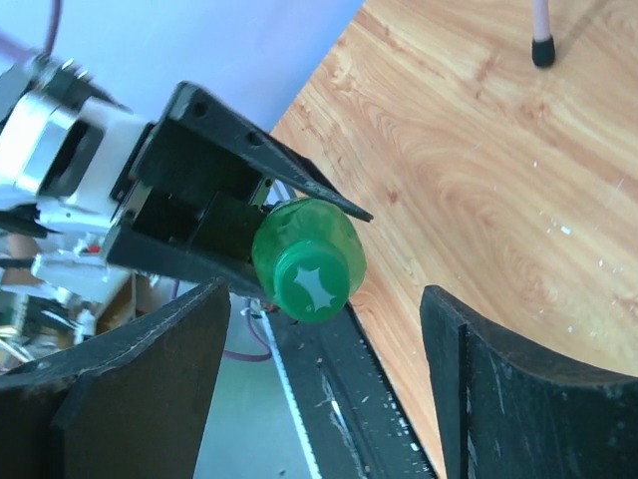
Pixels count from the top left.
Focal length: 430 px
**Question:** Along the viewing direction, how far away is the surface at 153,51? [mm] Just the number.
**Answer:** 659

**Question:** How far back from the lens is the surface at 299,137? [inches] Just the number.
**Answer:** 27.2

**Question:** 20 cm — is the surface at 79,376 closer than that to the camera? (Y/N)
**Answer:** Y

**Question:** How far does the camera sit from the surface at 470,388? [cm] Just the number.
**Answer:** 8.9

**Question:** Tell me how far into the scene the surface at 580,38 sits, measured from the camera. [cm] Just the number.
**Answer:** 37.5

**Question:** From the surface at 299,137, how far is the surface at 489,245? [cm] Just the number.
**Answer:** 40.1

